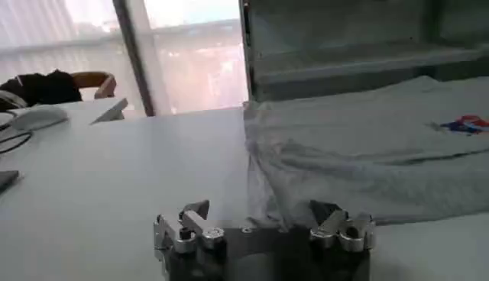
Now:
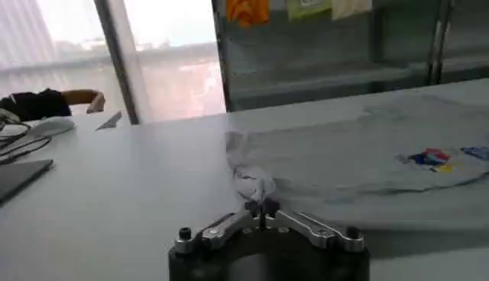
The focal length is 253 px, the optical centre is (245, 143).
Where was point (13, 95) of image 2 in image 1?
[19, 77]
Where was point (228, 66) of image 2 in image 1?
[252, 46]
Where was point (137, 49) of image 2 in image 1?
[152, 25]
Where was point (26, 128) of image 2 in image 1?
[12, 117]
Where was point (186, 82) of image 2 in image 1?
[204, 64]
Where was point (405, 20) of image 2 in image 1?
out of view
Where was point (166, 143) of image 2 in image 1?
[179, 147]
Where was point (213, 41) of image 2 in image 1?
[237, 19]
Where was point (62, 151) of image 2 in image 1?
[42, 153]
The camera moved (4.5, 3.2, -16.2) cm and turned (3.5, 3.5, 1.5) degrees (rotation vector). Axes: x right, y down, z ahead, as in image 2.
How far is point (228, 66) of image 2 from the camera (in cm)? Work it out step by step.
Match in image 1: (252, 46)
Lens distortion: small
Without the rotation = (252, 46) rotated by (-3.5, -3.5, -1.5) degrees = (234, 63)
Shift in x = 234 − 228 = 6 px, too small to triangulate
Estimated depth ≈ 151.2 cm
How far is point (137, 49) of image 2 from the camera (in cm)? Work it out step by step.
Match in image 1: (152, 25)
Lens distortion: small
Without the rotation = (152, 25) rotated by (-3.5, -3.5, -1.5) degrees = (134, 43)
Shift in y = 43 − 49 = -6 px, too small to triangulate
Estimated depth ≈ 166.0 cm
